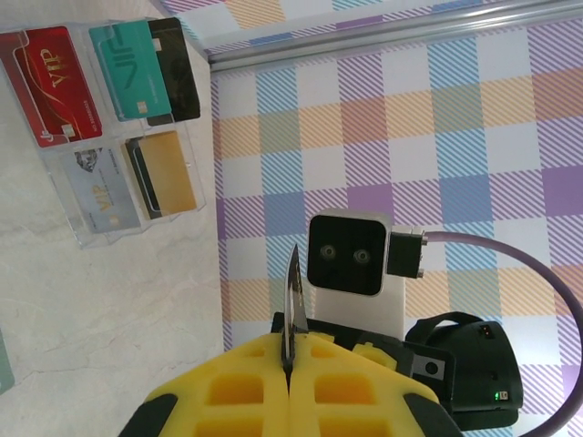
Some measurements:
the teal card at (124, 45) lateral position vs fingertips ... 0.153 m left
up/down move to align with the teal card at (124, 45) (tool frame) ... 0.073 m up
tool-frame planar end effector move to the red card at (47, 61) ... 0.201 m left and 0.061 m up
